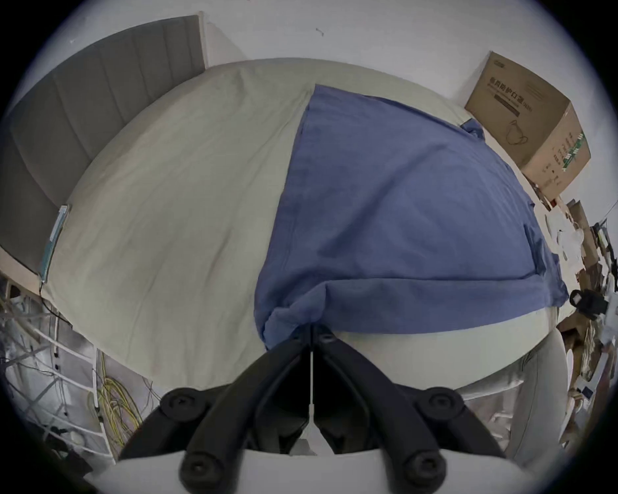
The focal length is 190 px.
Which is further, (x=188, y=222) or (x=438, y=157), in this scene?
(x=438, y=157)

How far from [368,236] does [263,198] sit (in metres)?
0.110

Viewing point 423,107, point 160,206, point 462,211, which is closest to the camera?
point 160,206

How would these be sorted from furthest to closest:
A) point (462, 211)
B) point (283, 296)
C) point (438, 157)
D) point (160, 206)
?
point (438, 157), point (462, 211), point (160, 206), point (283, 296)

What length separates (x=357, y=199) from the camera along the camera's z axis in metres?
0.185

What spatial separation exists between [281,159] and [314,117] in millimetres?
124

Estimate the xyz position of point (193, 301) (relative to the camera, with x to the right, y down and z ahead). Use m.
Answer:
(-0.097, 0.046, 0.134)

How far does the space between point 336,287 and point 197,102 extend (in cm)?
49.3

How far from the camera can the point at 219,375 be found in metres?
0.112

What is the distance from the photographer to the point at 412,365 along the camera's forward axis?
139 mm

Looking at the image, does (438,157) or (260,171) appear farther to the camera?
(438,157)

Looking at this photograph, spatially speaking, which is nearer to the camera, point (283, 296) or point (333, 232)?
point (283, 296)

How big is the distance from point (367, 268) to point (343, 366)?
10.9 centimetres

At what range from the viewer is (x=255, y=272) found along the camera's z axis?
148 mm

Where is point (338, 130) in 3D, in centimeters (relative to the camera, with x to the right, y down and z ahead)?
(4.4, -17.5, 24.4)

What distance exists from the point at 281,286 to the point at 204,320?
0.231ft

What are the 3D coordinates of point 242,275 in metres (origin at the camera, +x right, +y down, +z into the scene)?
(-0.055, 0.023, 0.147)

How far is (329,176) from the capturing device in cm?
19.7

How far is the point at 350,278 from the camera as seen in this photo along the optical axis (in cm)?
16.0

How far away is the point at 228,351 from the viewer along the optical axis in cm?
12.2

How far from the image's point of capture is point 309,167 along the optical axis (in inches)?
7.93

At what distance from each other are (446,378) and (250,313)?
0.213 m

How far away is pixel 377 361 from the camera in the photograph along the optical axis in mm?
139
